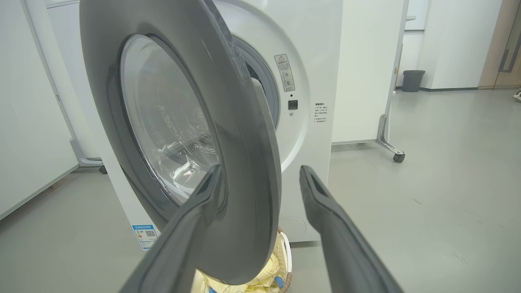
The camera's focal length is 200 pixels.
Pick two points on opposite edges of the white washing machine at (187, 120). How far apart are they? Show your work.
Real size ~ 55.2 cm
Edge pixels: (89, 120), (332, 120)
Size in the image = 332 - 89 = 243 px
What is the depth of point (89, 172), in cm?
118.7
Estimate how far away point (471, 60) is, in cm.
255.3
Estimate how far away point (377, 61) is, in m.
1.034
